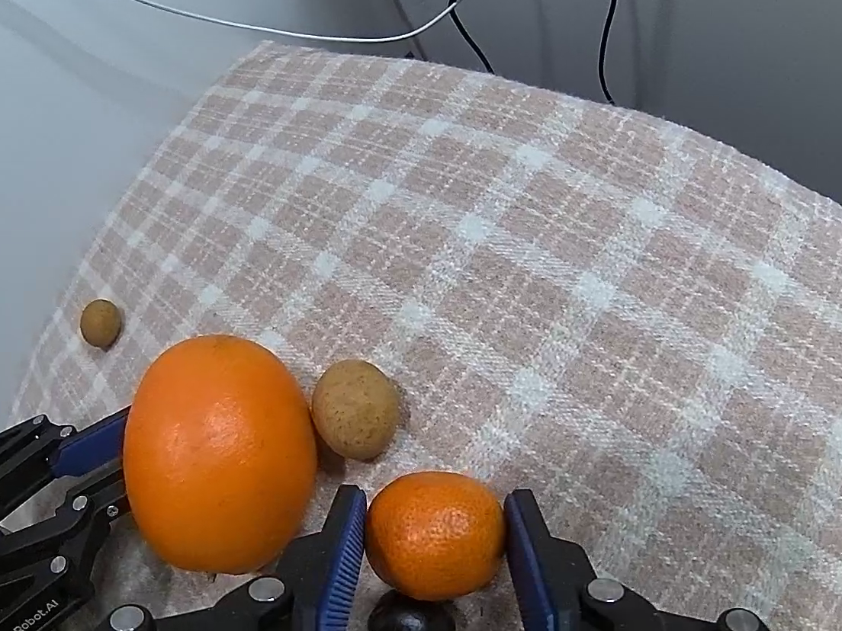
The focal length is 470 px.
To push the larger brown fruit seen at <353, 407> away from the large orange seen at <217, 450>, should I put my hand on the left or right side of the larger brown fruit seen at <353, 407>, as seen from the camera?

Left.

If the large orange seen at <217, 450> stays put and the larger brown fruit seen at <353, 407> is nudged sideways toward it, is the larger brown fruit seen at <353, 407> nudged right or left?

Left.

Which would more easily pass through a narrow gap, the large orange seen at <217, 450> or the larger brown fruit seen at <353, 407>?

The larger brown fruit.

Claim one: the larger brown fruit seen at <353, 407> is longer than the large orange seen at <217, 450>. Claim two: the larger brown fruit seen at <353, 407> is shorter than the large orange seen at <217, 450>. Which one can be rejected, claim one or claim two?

Claim one.

